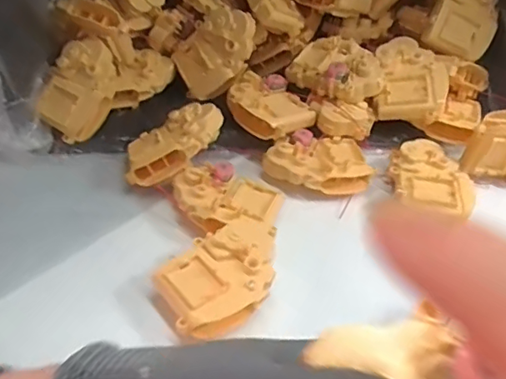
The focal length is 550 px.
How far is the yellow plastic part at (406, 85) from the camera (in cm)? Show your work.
Opposite edges: (410, 38), (411, 123)
Real size ≈ 8.7 cm
Apparent size = √((411 - 410)² + (123 - 38)²) = 85 px
Distance = focal length · real size / apparent size = 550 · 8.7 / 85 = 56.3 cm
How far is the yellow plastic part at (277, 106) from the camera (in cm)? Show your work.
Opposite edges: (234, 82), (312, 125)
Real size ≈ 9.1 cm
Apparent size = √((312 - 234)² + (125 - 82)²) = 89 px
Distance = focal length · real size / apparent size = 550 · 9.1 / 89 = 56.2 cm
